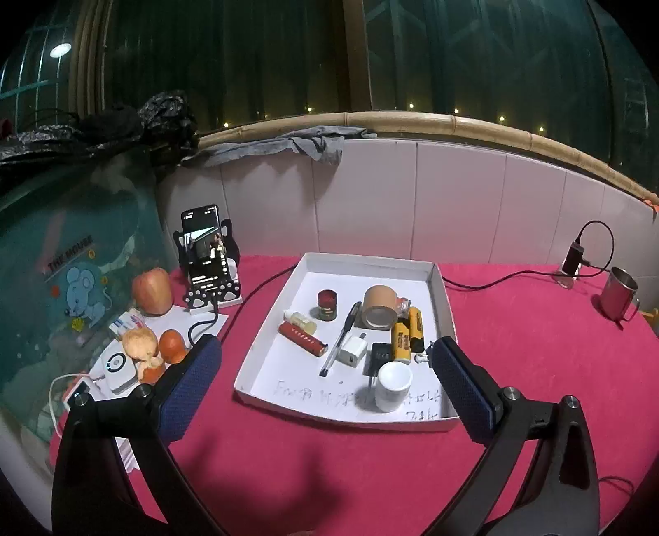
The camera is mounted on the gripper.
what is distance of pixel (516, 416) to the camera
In cm, please. Roughly is fine. Don't use digits. Five centimetres
closest to cam between pixel (480, 439) and pixel (301, 393)? Pixel (480, 439)
In three-dimensional space, how far apart are pixel (291, 254) and pixel (480, 439) in cm? Roughly is fine. Don't use digits. Fifty-two centimetres
Does the camera see pixel (278, 288) from a shorter distance than pixel (291, 254)? Yes
Find the real distance, not the image one, between pixel (278, 288) and pixel (384, 389). In cm, please. Roughly is fine. Don't use digits. Twenty-nine centimetres
camera to pixel (384, 389) distance pls
In cm, please. Roughly is fine. Don't use digits. Twenty-two centimetres
Is the gap between the camera and pixel (269, 62) smaller than 100 centimetres? Yes
Distance, pixel (269, 62) to pixel (516, 416) in cm? Roughly is fine. Don't use digits. Sixty-nine centimetres
